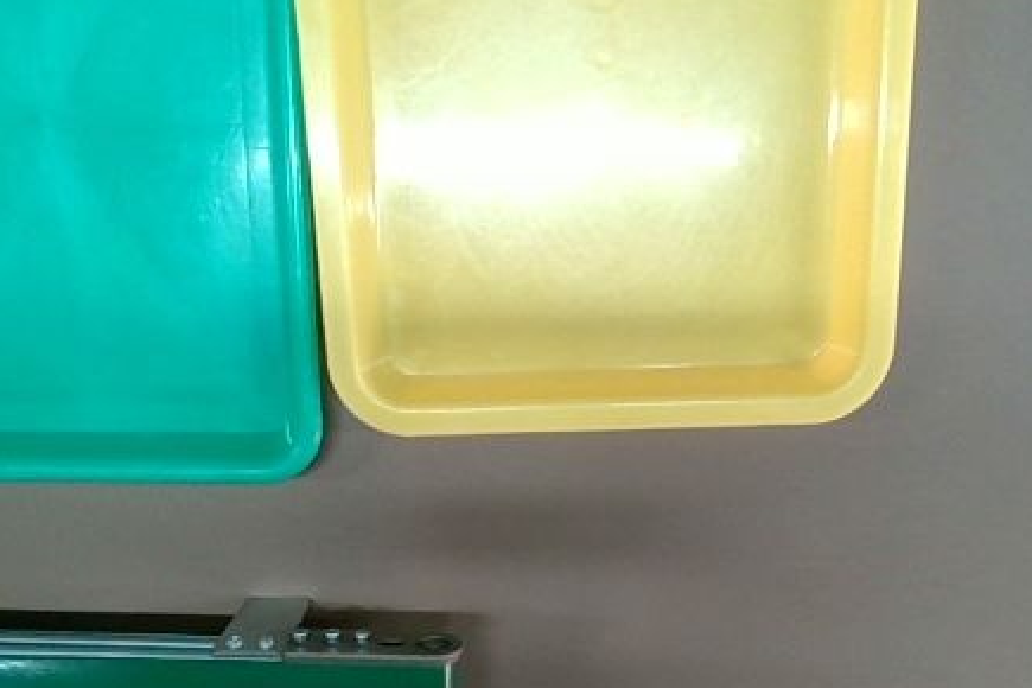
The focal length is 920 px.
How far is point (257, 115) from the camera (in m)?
0.426
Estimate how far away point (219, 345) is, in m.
0.454
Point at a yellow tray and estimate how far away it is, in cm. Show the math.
Pixel: (610, 126)
Opposite edges: (314, 167), (905, 167)
Size in pixels = 905 - 314 = 591 px
Real size ≈ 26.4 cm
Distance = focal length * real size / size in pixels = 920 * 26.4 / 591 = 41.1 cm
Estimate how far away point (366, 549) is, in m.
0.481
